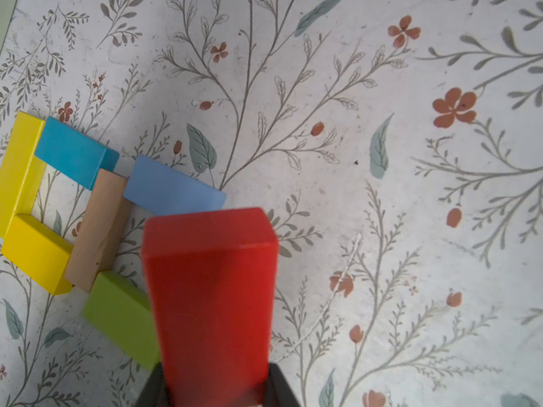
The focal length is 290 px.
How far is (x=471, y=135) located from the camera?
0.163 metres

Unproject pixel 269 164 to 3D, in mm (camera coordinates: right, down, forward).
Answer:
(-3, -22, 174)

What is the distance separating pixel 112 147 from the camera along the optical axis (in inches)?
7.46

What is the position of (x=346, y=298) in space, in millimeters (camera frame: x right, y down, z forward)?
(38, 47, 162)

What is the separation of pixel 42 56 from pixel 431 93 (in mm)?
273

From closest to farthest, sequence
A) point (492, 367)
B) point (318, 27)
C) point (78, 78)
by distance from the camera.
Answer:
point (492, 367) < point (318, 27) < point (78, 78)

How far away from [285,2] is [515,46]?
0.116 metres

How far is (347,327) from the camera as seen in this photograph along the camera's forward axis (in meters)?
0.160

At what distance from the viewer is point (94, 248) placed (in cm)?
16.8

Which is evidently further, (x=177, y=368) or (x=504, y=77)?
(x=504, y=77)

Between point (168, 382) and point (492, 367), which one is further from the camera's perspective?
point (492, 367)

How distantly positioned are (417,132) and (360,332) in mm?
101

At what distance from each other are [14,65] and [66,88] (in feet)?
0.209

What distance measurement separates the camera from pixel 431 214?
0.529ft

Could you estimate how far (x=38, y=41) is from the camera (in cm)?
20.8

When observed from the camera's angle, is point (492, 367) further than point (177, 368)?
Yes

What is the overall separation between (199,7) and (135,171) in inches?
4.40

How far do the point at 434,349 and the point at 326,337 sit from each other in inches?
1.91

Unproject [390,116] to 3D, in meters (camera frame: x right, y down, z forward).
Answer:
(0.060, -0.042, 0.168)

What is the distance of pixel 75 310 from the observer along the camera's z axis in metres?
0.181

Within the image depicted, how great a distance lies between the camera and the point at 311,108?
174mm

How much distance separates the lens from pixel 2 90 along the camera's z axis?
0.209 meters

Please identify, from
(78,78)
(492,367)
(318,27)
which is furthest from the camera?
(78,78)
